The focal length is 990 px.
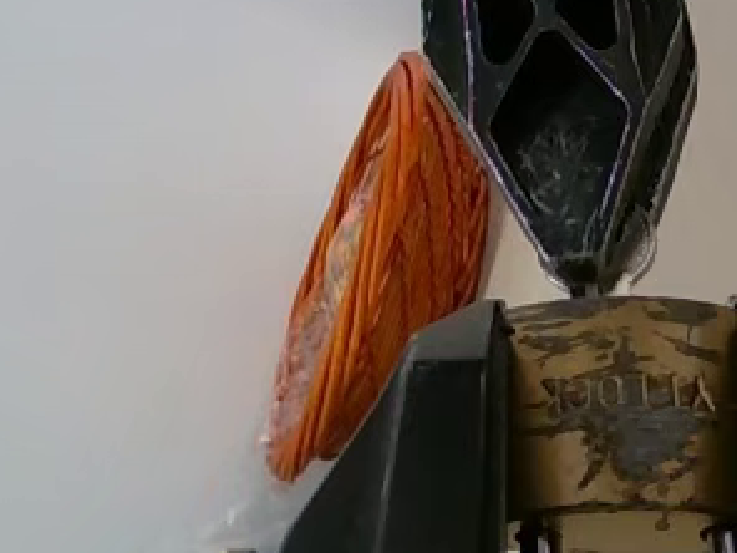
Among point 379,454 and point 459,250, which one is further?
point 459,250

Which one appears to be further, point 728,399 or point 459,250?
point 459,250

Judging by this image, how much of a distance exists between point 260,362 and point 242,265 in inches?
3.20

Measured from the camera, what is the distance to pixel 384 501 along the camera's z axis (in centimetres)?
6.8

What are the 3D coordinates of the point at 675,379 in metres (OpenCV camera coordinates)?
(0.028, 0.009, 0.086)

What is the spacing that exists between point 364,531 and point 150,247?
0.711 meters

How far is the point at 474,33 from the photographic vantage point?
0.357ft

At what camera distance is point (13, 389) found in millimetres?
687

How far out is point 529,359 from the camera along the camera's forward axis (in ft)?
0.298

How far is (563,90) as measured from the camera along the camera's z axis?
106 millimetres

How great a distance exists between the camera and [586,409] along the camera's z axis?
0.086m

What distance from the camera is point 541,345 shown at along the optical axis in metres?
0.091

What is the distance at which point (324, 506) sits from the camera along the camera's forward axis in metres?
0.070

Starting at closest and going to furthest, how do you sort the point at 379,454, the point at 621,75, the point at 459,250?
the point at 379,454 < the point at 621,75 < the point at 459,250

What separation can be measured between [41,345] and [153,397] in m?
0.081

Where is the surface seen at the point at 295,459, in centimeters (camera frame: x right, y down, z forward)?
(-4.0, 10.4, 57.0)

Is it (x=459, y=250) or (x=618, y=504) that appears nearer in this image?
(x=618, y=504)

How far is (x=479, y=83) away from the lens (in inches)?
4.23

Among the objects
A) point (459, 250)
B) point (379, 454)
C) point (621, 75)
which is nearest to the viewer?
point (379, 454)

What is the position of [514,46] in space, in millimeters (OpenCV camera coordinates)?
(16, -26, 109)

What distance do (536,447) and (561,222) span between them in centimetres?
2.8

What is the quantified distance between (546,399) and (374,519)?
0.088 feet
